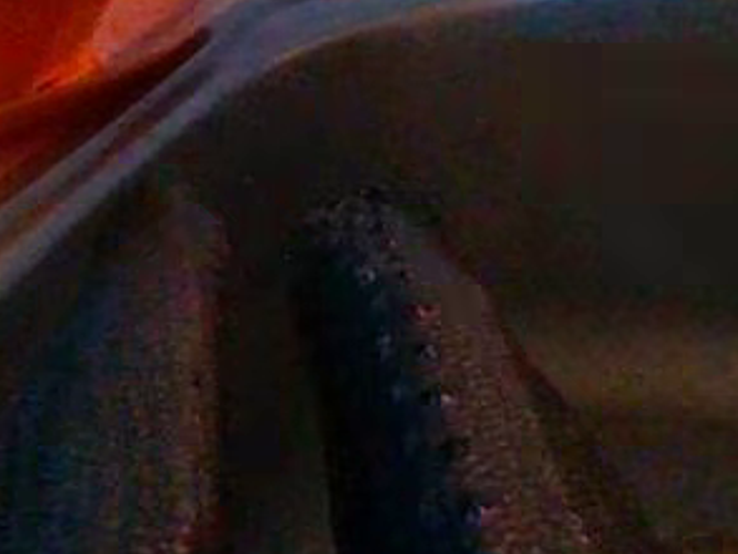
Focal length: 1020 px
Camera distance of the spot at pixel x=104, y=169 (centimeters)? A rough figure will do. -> roughly 30 cm
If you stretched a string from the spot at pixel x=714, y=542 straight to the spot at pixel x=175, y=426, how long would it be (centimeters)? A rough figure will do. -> roughly 34 cm
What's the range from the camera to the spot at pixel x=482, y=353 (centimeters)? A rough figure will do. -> roughly 7 cm
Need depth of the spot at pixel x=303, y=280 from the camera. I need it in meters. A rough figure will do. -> roughly 0.09 m
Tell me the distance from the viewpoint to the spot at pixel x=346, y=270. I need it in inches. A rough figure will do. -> roughly 3 in
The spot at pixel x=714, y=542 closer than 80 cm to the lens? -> yes
